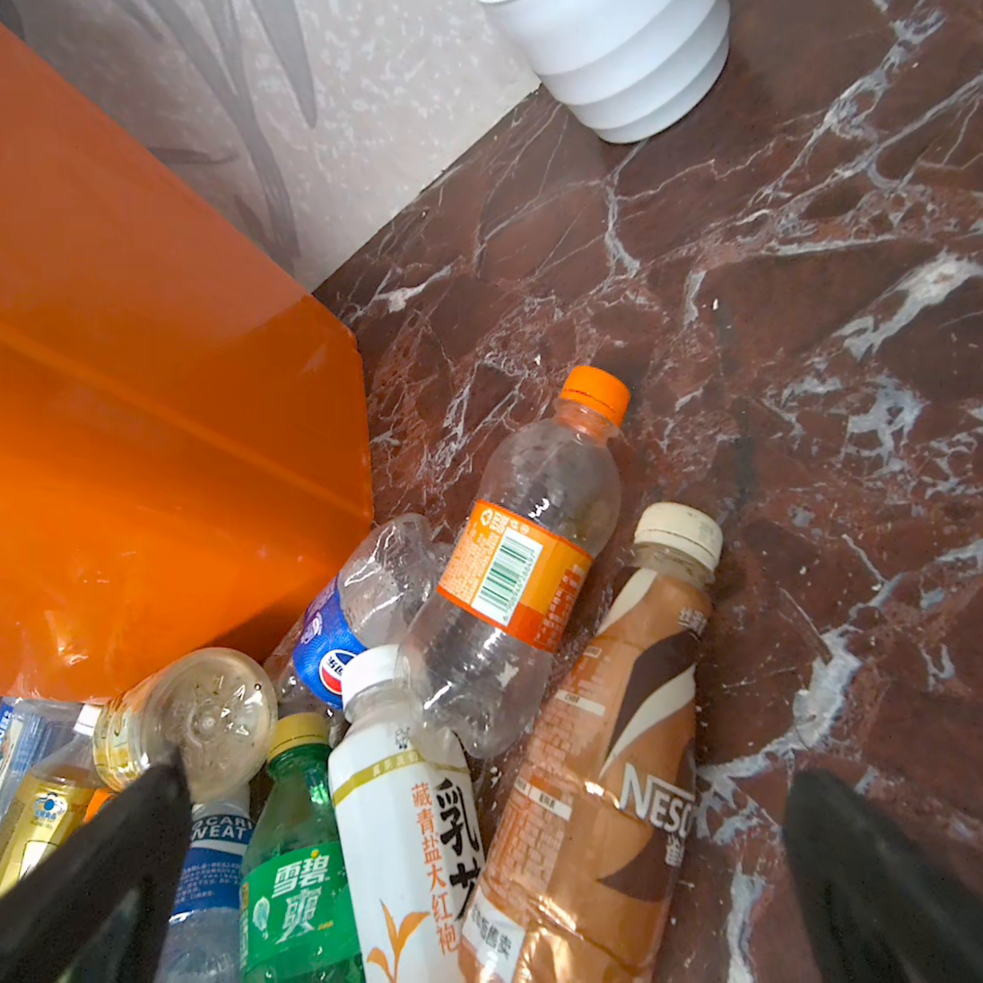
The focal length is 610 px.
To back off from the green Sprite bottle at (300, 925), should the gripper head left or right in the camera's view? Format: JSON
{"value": "right"}
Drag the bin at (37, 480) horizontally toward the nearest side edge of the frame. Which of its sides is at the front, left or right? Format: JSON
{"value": "left"}
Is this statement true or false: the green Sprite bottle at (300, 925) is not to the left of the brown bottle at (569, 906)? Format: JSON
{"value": "false"}
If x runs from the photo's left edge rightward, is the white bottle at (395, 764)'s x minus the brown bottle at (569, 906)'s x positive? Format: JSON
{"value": "no"}
